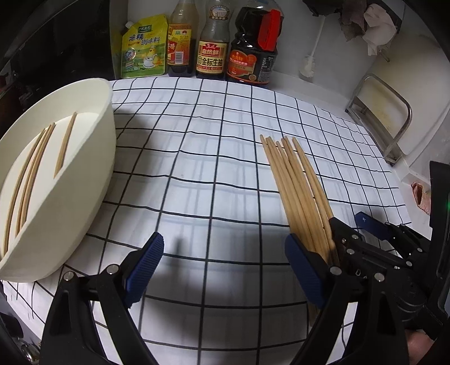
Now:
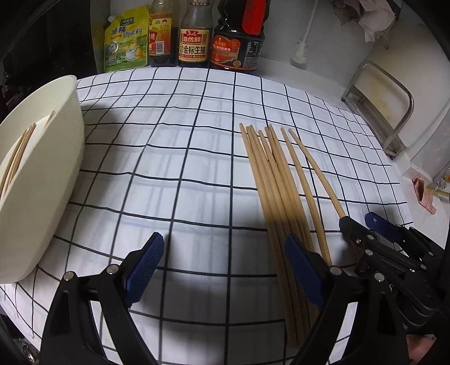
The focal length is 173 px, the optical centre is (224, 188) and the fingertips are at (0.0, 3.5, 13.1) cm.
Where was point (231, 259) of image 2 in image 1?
[262, 250]
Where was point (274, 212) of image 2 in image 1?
[294, 211]
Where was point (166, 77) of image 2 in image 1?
[187, 88]
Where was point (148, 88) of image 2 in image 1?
[171, 97]
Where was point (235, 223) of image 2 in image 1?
[263, 220]
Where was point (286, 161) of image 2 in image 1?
[301, 169]
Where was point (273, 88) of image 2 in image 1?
[285, 102]
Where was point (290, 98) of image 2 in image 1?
[301, 112]
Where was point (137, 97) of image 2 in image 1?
[161, 105]
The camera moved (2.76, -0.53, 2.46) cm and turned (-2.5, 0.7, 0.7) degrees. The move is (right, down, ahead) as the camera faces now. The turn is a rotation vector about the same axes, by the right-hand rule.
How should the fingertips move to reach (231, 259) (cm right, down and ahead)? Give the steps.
Match in image 1: (262, 250)
Lens distortion: too large to triangulate
Depth by eye ≈ 12.4 cm
Right of the camera ≈ 0.5 cm
Down from the camera ≈ 5.4 cm
Offset = (right, down, depth) - fingertips = (0.5, 5.4, 12.4) - (0.0, 3.5, 13.1) = (0.5, 1.9, -0.7) cm
Between the fingers? maybe
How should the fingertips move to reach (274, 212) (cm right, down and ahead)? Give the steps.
Match in image 1: (294, 211)
Lens distortion: too large to triangulate
Depth by eye ≈ 14.8 cm
Right of the camera ≈ 4.5 cm
Down from the camera ≈ 2.1 cm
Offset = (right, down, depth) - fingertips = (4.5, 2.1, 14.8) - (0.0, 3.5, 13.1) = (4.5, -1.4, 1.7) cm
Between the fingers? no
